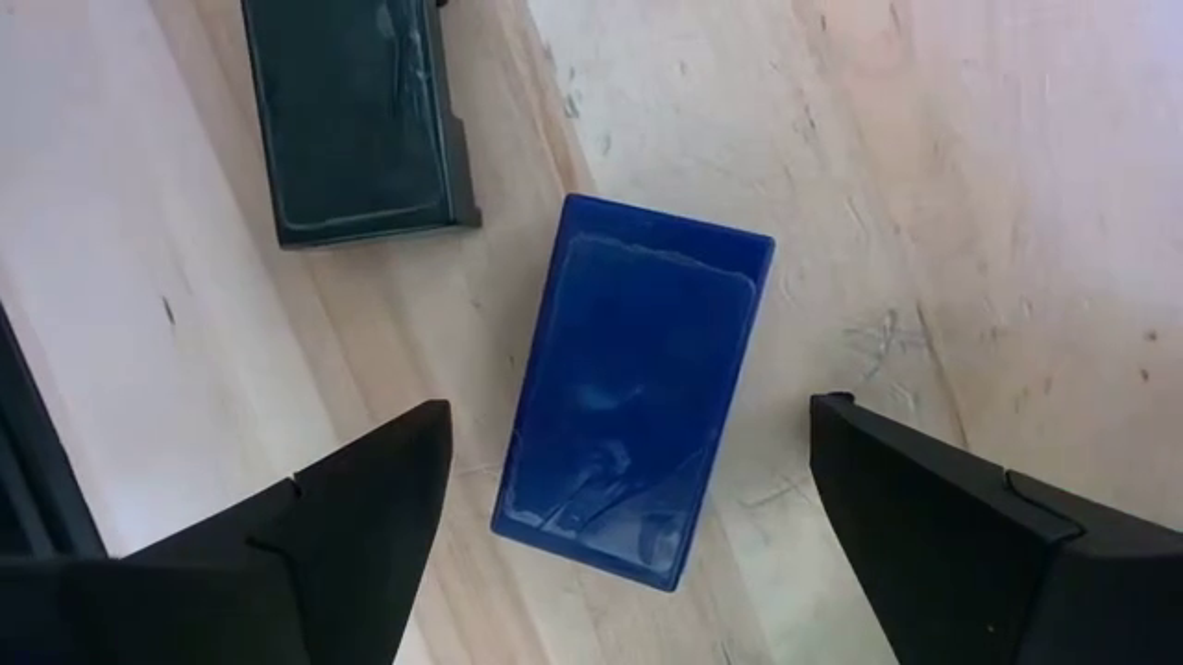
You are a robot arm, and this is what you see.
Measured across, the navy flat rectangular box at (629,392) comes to 33 mm.
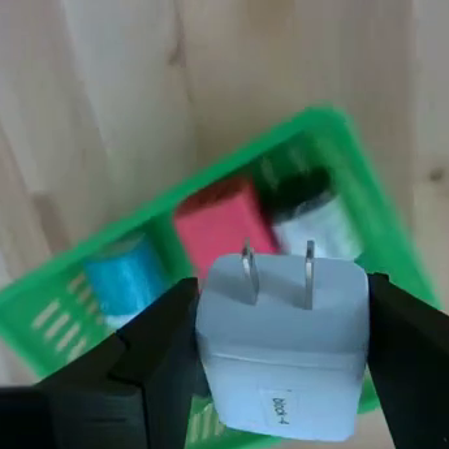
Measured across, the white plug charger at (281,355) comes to 35 mm.
